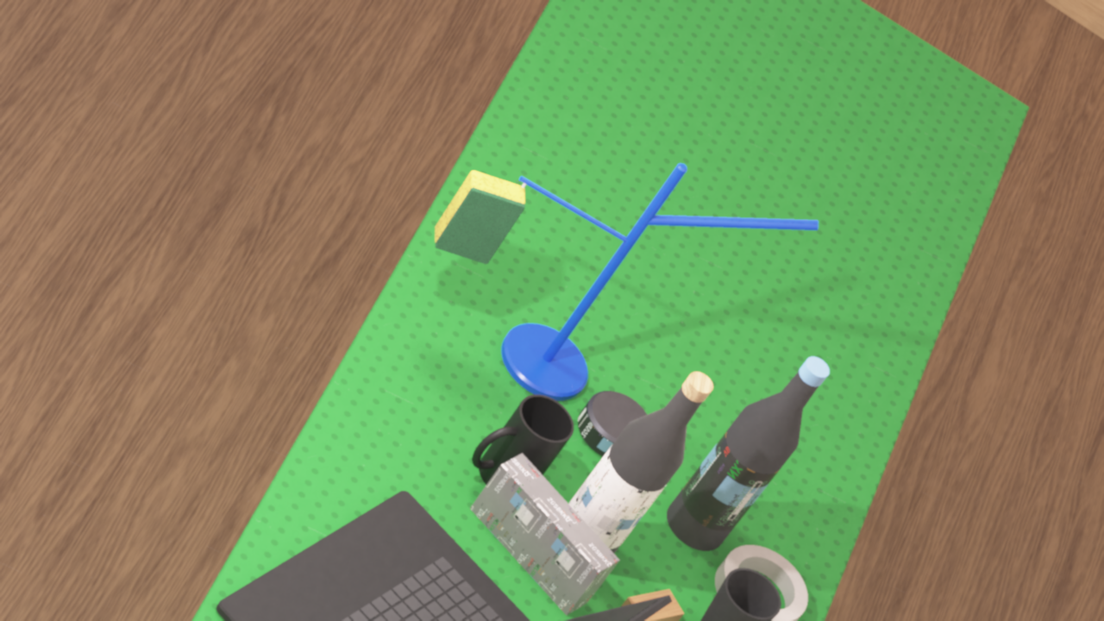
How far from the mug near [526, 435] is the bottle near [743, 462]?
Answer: 26cm
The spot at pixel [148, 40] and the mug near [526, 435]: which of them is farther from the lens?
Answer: The spot at pixel [148, 40]
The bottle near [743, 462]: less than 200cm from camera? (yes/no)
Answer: No
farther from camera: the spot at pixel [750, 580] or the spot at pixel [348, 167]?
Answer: The spot at pixel [348, 167]
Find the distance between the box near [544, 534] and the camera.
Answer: 486cm
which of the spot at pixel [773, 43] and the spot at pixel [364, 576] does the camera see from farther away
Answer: The spot at pixel [773, 43]
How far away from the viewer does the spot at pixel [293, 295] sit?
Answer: 637cm
